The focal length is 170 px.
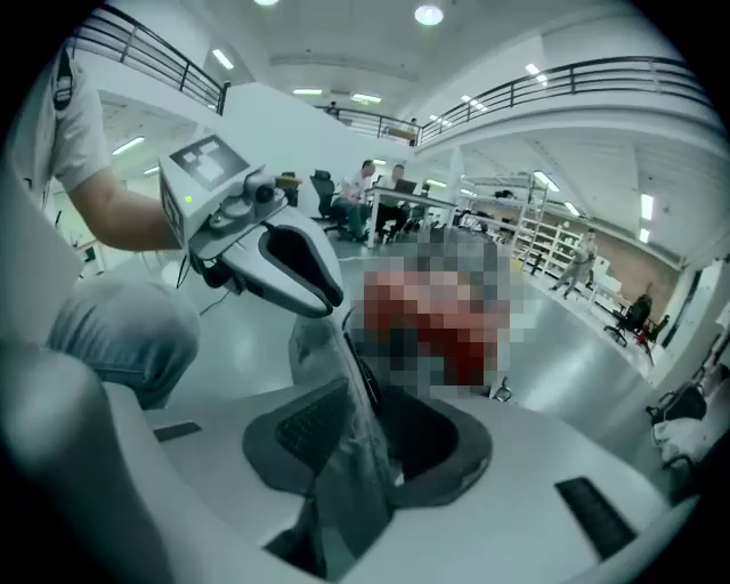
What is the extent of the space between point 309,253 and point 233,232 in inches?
2.90

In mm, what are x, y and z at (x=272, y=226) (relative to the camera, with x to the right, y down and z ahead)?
(-90, -63, 145)

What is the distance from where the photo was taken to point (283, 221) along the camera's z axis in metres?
0.153

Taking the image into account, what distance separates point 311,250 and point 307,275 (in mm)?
27

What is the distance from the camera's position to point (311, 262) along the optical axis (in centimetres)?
16.7

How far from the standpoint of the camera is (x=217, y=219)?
109mm

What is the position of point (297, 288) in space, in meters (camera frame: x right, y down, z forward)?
(-0.059, -0.004, 0.139)

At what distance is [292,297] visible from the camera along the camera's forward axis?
135 millimetres

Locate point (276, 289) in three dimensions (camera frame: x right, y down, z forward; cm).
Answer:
(-7.3, -0.3, 12.9)

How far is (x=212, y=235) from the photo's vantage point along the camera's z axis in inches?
4.42

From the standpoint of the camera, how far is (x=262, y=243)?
0.447 ft

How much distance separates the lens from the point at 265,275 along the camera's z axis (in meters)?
0.126

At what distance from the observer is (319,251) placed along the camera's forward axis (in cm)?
16.7

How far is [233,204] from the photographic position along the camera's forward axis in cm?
11.5
